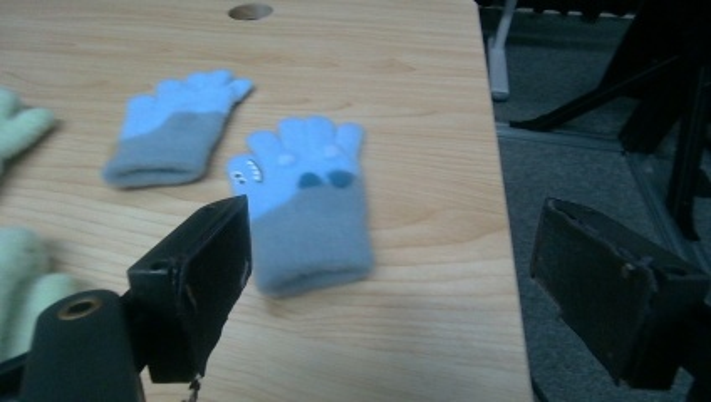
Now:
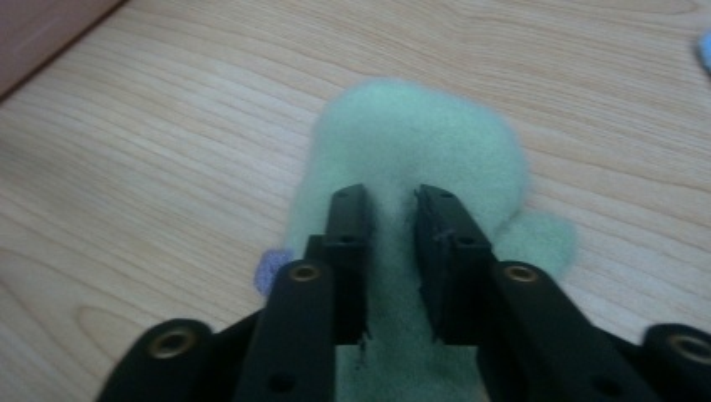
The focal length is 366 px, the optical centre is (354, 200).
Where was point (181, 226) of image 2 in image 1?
out of view
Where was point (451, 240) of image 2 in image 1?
on the gripper
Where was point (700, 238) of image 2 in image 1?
[69, 188]
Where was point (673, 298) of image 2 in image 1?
[33, 216]
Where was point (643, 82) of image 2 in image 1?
[95, 125]
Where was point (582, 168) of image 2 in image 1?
[27, 169]
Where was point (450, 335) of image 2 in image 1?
out of view
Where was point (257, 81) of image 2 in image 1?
out of view
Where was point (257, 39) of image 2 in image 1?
out of view
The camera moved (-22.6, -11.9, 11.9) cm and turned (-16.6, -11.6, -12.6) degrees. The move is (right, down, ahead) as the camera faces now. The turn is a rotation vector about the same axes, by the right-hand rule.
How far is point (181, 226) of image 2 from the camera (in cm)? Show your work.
Match in image 1: out of view, so can't triangulate
Estimated depth ≈ 12.7 cm
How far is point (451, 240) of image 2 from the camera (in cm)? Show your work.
Match in image 1: it moves with the camera, so can't triangulate
Estimated depth ≈ 7.1 cm
